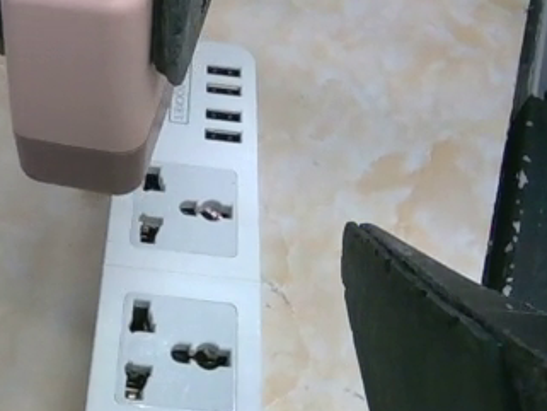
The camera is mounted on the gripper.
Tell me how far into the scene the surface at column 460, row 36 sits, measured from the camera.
14.2in
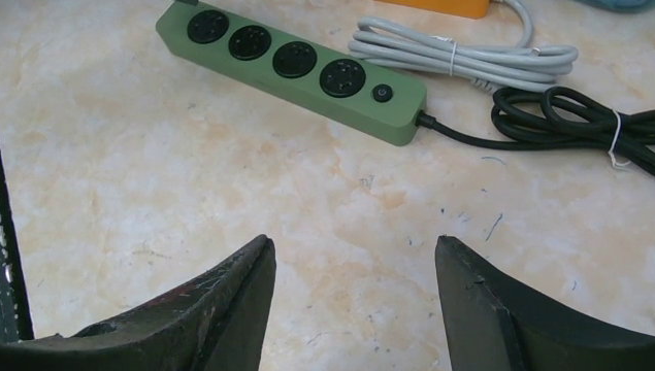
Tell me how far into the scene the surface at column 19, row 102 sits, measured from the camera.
17.1in
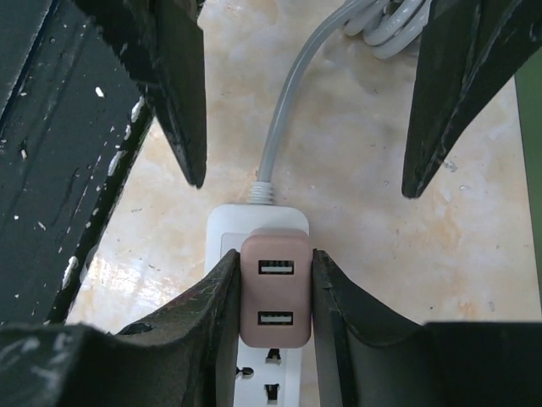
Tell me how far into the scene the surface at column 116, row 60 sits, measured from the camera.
8.0in
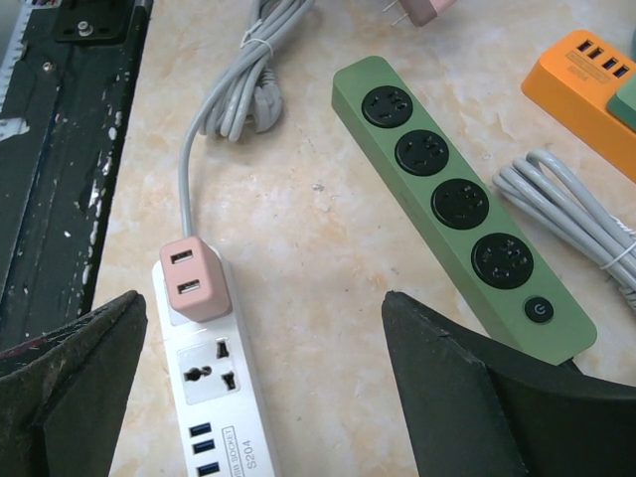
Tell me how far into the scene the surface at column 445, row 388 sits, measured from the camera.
3.9in
